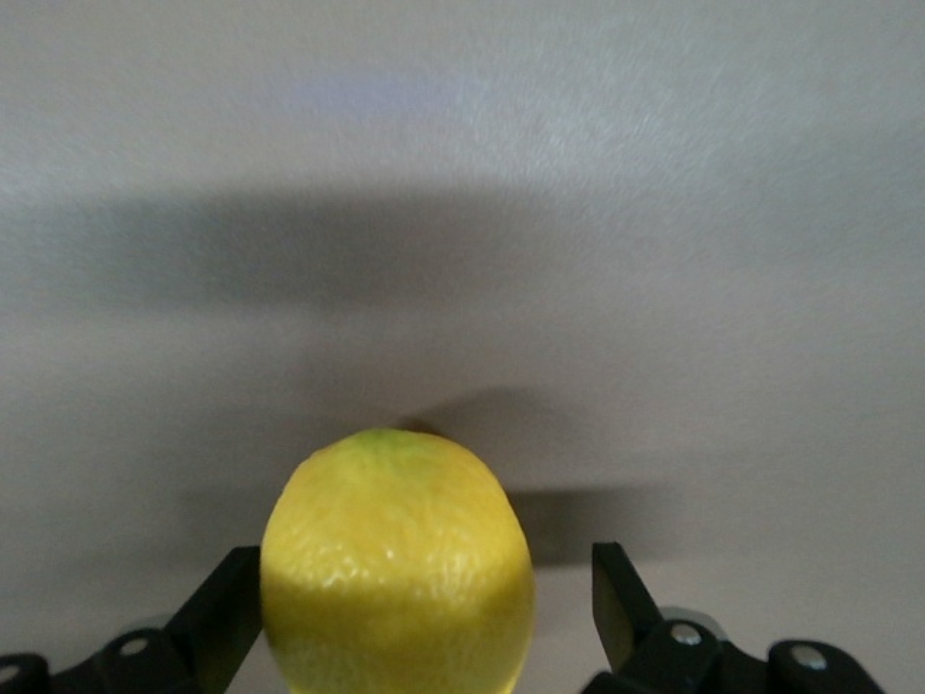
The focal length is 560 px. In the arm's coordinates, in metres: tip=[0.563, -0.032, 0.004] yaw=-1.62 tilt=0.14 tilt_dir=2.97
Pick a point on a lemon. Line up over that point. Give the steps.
Lemon: at (396, 571)
Spot straight below the gripper: (429, 547)
Error right in the image ~ -0.003 m
Error up in the image ~ 0.026 m (as if seen from straight overhead; perspective puts the point's pixel below the landing spot)
Image right, in the arm's axes = (cos(yaw), sin(yaw)) = (cos(-1.62), sin(-1.62)) = (-0.049, -0.999)
Image up, in the arm's axes = (-sin(yaw), cos(yaw)) = (0.999, -0.049)
Move = error right * image right + error up * image up = -0.003 * (-0.049, -0.999) + 0.026 * (0.999, -0.049) = (0.026, 0.002) m
New position = tip + move = (0.563, -0.032) + (0.026, 0.002) = (0.589, -0.030) m
Distance to move = sqrt(0.026**2 + 0.002**2) = 0.026 m
Already lined up (within 0.02 m)? 0.026 >= 0.02, so no
